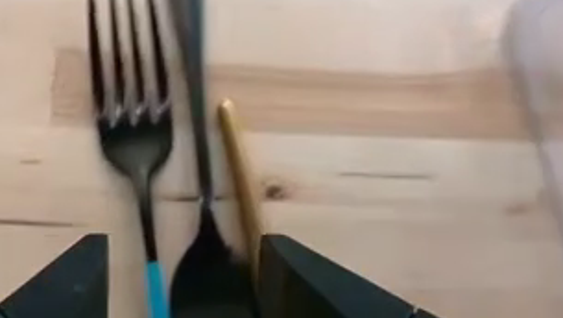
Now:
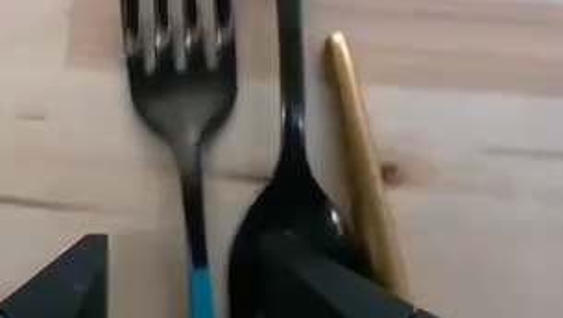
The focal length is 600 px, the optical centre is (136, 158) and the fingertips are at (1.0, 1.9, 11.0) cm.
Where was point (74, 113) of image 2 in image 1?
[60, 158]
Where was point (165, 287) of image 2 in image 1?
[128, 293]
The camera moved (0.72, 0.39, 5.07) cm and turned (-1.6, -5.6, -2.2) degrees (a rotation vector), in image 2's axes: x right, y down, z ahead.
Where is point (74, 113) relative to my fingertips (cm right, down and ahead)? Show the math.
Same point in image 1: (60, 158)
Lens distortion: small
With the camera's turn undone = (60, 158) rotated by (1.6, 5.6, 2.2) degrees = (119, 140)
Disparity in x = 119 - 74 = 45 px
Pixels from centre = 119 - 136 = -17 px
Depth = (focal length × move right - pixels from centre × move ahead) / disparity = (600 × 0.72 - (-17) × 5.07) / 45 = (432 - (-86.19)) / 45 = 518.19 / 45 = 11.5 cm
Right of the camera = (x - centre x) × depth / focal length = (74 - 136) × 11.5 / 600 = -1.2 cm
Down from the camera = (y - centre y) × depth / focal length = (113 - 158) × 11.5 / 600 = -0.9 cm
From the fingertips = (right, down, depth) - fingertips = (-1.2, -0.9, 11.5) - (1.0, 1.9, 11.0) = (-2.2, -2.8, 0.5) cm
Between the fingers? no
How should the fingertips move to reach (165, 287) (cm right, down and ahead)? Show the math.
Same point in image 1: (128, 293)
Lens distortion: small
With the camera's turn undone = (128, 293) rotated by (1.6, 5.6, 2.2) degrees = (182, 277)
Disparity in x = 182 - 165 = 17 px
Pixels from centre = 182 - 136 = 46 px
Depth = (focal length × move right - pixels from centre × move ahead) / disparity = (600 × 0.72 - 46 × 5.07) / 17 = (432 - 233.22) / 17 = 198.78 / 17 = 11.7 cm
Right of the camera = (x - centre x) × depth / focal length = (165 - 136) × 11.7 / 600 = 0.6 cm
Down from the camera = (y - centre y) × depth / focal length = (287 - 158) × 11.7 / 600 = 2.5 cm
From the fingertips = (right, down, depth) - fingertips = (0.6, 2.5, 11.7) - (1.0, 1.9, 11.0) = (-0.4, 0.6, 0.7) cm
Between the fingers? yes
